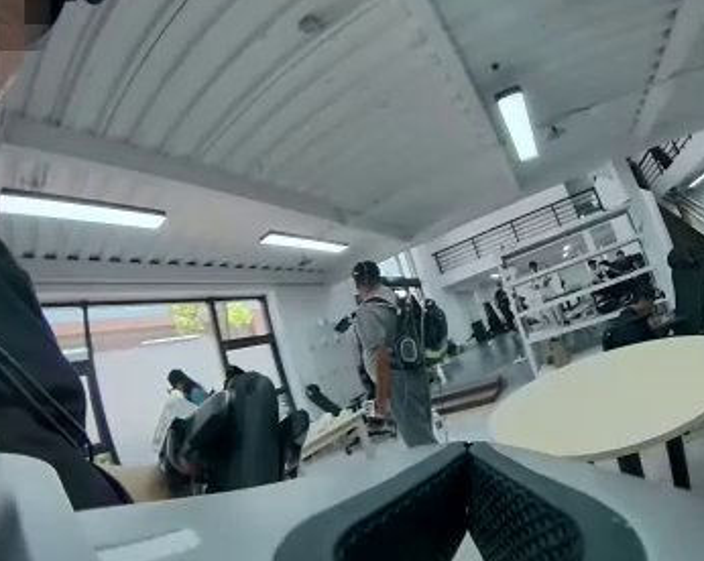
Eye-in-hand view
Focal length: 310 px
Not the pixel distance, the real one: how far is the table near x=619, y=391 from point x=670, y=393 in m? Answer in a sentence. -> A straight line from the table near x=619, y=391 to point x=670, y=393 would be 0.21 m long.
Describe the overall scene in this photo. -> This is a tilted view of a bright indoor workspace with white walls, a ribbed ceiling and strip lights. A person in grey clothes stands near the middle with gear on their back, with tables, a dark chair and large windows around the room. Shelving and a railed upper level can be seen on the right.
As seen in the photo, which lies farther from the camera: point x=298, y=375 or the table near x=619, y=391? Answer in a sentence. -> Seen from the camera, of point x=298, y=375 and the table near x=619, y=391 the further one is point x=298, y=375.
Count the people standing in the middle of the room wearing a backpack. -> One
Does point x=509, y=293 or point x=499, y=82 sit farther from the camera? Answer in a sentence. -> Seen from the camera, of point x=509, y=293 and point x=499, y=82 the further one is point x=509, y=293.
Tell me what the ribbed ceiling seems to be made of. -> Corrugated metal, painted white
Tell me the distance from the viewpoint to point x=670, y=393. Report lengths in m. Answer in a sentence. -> Relative to the camera, point x=670, y=393 sits at a depth of 0.55 m.
